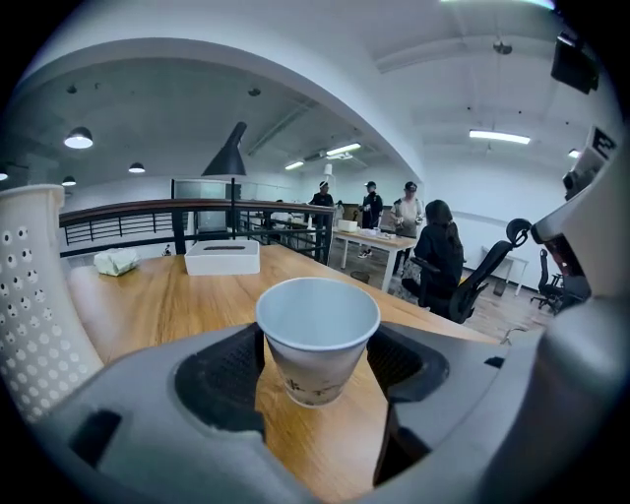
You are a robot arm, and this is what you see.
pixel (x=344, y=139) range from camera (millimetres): 3685
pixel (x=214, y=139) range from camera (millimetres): 3288
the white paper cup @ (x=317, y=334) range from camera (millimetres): 104
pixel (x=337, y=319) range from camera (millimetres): 102
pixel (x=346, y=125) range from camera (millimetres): 3011
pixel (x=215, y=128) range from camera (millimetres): 2787
